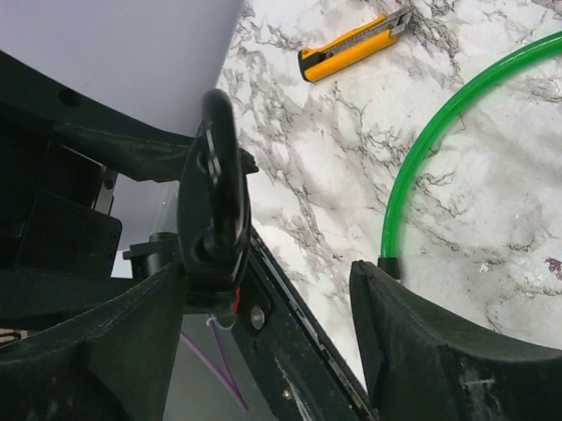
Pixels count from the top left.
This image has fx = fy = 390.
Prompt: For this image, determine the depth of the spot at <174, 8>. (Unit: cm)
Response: 58.5 cm

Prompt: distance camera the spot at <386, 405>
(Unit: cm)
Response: 10.2 cm

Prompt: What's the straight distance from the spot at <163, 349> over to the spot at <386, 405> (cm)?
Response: 6.6 cm

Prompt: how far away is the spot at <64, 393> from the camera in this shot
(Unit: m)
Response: 0.067 m

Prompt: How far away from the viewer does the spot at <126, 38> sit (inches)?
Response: 22.8 in

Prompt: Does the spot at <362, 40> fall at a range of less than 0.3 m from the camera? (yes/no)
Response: no

